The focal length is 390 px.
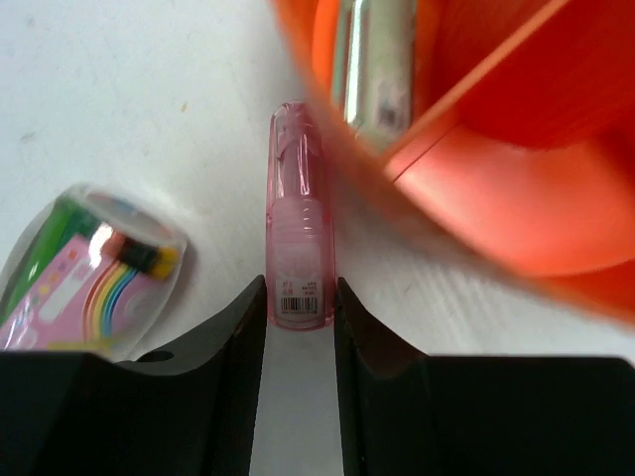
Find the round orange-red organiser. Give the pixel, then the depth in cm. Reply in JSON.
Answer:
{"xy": [516, 178], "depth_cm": 13.6}

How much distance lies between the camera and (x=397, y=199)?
0.468 feet

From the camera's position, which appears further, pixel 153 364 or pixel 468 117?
pixel 468 117

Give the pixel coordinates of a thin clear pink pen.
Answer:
(296,219)

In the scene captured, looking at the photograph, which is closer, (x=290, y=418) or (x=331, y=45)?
(x=331, y=45)

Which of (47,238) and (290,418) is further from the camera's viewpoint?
(290,418)

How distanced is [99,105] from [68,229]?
7.0 centimetres

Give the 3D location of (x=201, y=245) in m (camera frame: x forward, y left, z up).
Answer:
(0.156, 0.046, -0.001)

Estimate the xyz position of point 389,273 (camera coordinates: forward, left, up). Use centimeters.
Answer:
(15.0, -2.8, -1.1)

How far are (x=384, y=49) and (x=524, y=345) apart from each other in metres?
0.12

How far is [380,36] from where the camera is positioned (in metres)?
0.11

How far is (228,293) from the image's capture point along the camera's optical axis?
0.15 m

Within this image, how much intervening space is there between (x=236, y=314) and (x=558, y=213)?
11.3 centimetres

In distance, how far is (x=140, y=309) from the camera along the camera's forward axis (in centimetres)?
12.5

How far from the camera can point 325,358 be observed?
0.499ft

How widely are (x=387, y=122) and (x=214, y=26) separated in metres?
0.09

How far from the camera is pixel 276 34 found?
0.500 feet

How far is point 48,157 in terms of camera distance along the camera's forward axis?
6.32 inches

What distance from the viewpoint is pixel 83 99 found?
15.9 centimetres
